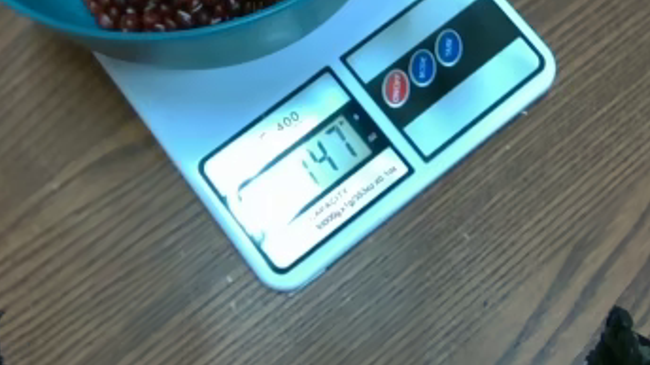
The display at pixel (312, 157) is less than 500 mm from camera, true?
yep

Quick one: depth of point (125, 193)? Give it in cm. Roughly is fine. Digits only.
26

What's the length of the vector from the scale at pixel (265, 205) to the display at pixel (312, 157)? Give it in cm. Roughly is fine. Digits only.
3

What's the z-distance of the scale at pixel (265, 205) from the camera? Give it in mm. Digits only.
242

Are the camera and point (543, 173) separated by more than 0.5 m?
nope

